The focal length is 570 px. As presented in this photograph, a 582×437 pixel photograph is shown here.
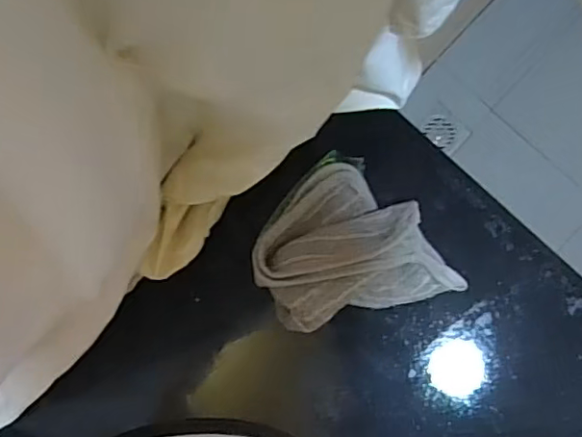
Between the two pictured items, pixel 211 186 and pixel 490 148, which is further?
pixel 490 148

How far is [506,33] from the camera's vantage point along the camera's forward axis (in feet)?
3.859

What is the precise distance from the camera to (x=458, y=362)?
116.5cm

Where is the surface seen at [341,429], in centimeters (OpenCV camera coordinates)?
(3.6, 15.3, 41.2)

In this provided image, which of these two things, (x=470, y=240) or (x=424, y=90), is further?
(x=424, y=90)

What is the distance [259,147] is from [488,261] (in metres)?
0.192

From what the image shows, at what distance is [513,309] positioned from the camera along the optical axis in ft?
1.352

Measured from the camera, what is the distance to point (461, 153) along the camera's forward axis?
4.052 feet

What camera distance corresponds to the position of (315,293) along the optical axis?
1.228 feet

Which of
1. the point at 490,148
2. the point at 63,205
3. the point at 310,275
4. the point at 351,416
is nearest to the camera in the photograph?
the point at 63,205

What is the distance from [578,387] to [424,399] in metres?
0.111

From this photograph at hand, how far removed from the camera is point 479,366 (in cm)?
114.3

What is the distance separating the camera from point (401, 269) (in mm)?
402

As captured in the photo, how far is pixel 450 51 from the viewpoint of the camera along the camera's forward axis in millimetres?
1230

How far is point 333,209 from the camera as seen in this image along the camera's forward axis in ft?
1.298

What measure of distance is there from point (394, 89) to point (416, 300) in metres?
0.149

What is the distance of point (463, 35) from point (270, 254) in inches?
39.53

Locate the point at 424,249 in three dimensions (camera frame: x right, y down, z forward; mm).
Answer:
(96, 22, 406)

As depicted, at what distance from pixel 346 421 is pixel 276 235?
0.146 meters

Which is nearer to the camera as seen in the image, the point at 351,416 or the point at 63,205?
the point at 63,205

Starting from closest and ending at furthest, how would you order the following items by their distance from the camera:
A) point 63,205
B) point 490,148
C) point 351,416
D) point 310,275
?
point 63,205 < point 310,275 < point 351,416 < point 490,148

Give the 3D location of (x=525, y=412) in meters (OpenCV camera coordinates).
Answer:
(0.170, 0.140, 0.405)

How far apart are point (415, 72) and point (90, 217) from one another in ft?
0.807
